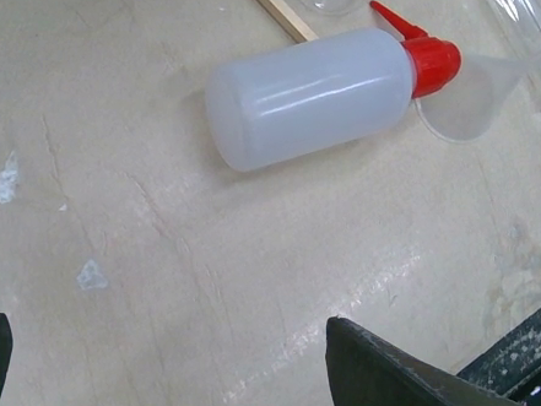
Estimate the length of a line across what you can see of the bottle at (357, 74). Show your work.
True size ~ 14.2 cm
Endpoints: (213, 135), (439, 40)
Size in the image = sqrt((439 - 213)**2 + (135 - 40)**2) = 245 px
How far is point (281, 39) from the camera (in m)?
0.327
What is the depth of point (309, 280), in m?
0.324
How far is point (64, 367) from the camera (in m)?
0.295
